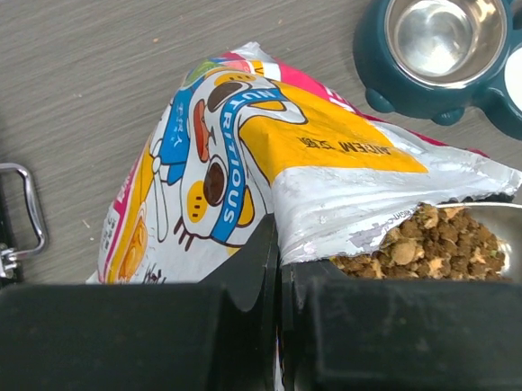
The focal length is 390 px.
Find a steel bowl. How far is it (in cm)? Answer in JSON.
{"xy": [446, 22], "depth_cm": 40.9}
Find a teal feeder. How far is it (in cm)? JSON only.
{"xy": [449, 56], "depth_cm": 40.8}
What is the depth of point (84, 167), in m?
0.424
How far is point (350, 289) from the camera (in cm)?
3.4
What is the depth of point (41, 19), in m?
0.448
